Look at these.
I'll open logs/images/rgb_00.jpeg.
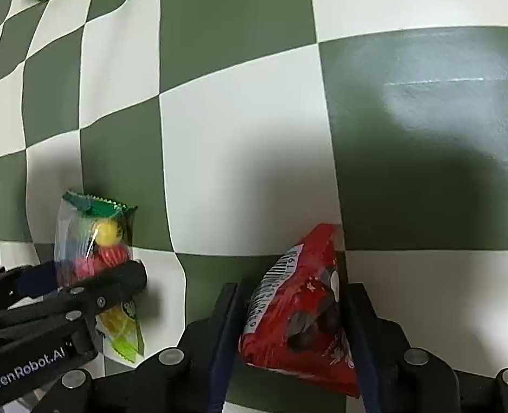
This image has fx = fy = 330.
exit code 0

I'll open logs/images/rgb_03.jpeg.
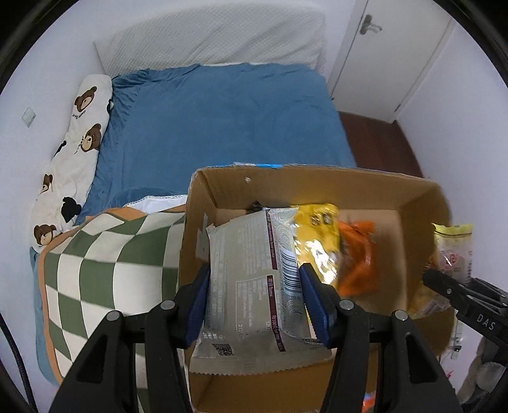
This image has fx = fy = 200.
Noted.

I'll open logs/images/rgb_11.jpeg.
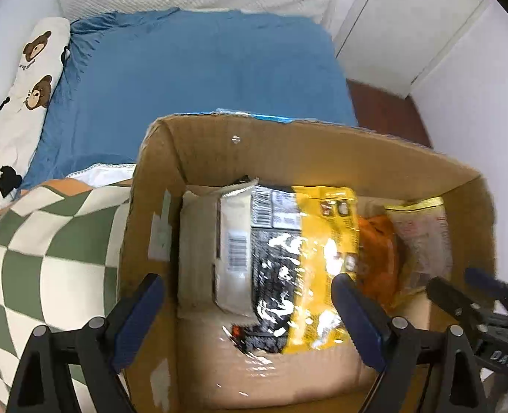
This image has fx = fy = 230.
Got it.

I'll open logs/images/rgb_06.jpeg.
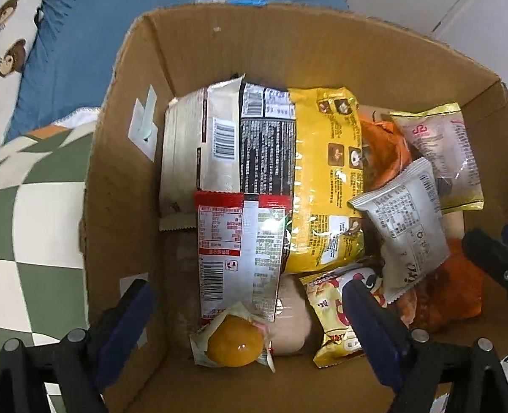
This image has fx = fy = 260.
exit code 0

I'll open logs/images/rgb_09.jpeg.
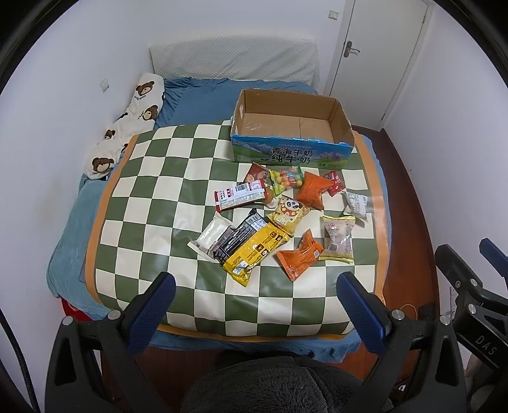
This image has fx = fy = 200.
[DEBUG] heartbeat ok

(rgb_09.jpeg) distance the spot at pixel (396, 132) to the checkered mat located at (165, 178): 92 inches
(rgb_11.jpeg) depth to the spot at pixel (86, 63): 25 inches
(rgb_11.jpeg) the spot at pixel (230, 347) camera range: 7 inches
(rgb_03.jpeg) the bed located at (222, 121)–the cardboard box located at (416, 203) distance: 32 inches
